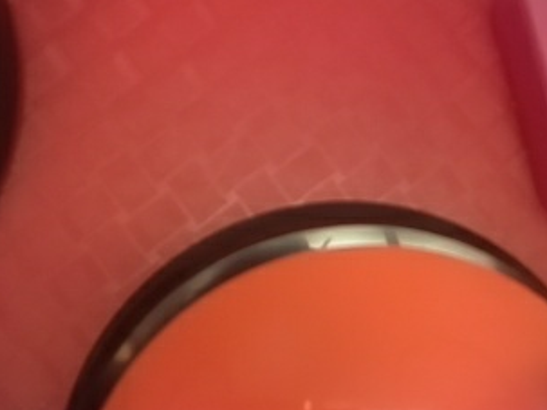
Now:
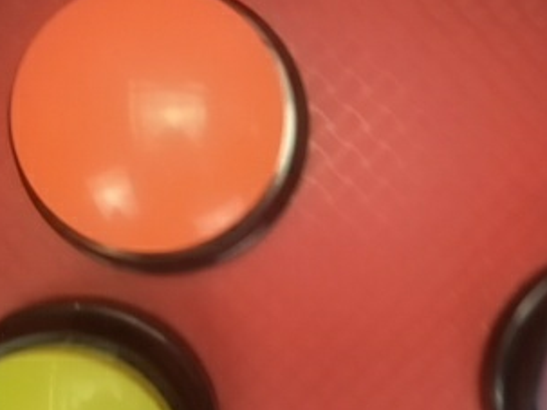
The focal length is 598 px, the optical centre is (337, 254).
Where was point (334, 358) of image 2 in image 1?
out of view
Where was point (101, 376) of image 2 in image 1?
out of view
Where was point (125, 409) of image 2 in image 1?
out of view
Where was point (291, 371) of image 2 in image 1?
out of view
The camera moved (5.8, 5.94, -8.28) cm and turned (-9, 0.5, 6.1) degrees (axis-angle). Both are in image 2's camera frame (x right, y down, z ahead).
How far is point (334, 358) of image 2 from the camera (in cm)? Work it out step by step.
In image 1: out of view, so can't triangulate
Depth ≈ 20.5 cm
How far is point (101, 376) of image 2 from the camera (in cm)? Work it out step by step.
In image 1: out of view, so can't triangulate
Depth ≈ 16.1 cm
